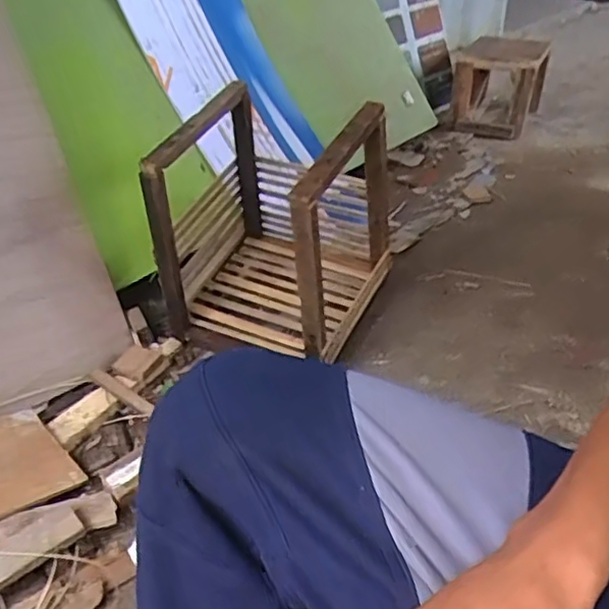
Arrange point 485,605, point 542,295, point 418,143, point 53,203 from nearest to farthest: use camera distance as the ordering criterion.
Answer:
point 485,605
point 53,203
point 542,295
point 418,143

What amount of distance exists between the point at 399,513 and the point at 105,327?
0.875m

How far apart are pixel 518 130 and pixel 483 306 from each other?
94.3 centimetres

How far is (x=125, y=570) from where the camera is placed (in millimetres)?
807

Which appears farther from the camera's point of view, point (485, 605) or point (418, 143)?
point (418, 143)

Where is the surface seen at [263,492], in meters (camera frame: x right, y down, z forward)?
(-0.022, 0.101, 0.354)

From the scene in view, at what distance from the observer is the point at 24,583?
79.1 cm

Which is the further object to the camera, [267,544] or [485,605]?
[267,544]

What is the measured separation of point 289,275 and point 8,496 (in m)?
0.598

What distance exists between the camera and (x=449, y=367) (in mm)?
1133

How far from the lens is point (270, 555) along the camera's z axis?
36.5cm

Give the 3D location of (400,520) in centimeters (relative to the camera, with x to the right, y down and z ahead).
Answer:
(5.3, 12.0, 36.5)

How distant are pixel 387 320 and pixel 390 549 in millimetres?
886

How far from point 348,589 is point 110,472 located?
2.009 feet

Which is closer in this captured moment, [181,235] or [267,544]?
[267,544]

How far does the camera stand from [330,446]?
36.9 cm

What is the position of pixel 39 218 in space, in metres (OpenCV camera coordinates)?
(-0.444, -0.144, 1.096)

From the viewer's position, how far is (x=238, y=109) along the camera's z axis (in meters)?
1.126

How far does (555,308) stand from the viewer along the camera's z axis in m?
1.297

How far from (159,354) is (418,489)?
2.557ft

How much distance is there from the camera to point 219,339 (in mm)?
1144

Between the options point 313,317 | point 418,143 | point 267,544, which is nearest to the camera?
point 267,544

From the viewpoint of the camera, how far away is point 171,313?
113.3 cm
